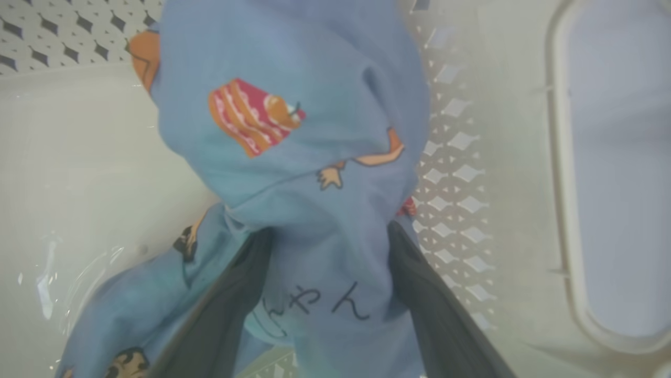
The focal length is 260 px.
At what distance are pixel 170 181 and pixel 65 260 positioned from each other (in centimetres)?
8.3

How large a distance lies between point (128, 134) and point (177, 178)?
43 mm

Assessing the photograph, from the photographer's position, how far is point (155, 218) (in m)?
0.182

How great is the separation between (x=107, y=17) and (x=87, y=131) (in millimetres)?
84

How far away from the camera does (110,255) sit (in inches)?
6.74

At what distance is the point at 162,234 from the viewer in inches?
7.22

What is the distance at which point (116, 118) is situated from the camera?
0.168 meters

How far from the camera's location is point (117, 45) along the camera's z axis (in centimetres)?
13.5

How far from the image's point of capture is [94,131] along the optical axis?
16.5 centimetres

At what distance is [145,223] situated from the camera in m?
0.180

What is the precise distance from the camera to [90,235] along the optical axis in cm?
16.7

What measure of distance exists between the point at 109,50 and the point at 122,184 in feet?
0.279

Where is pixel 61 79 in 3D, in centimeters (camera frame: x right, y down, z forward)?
(-16.5, -7.3, 14.2)

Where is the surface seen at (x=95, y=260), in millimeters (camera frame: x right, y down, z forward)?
(-165, 40, 168)

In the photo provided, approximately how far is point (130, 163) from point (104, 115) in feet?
0.114

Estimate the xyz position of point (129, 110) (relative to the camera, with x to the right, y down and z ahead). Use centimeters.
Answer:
(-14.3, -6.3, 17.0)

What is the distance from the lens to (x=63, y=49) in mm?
125
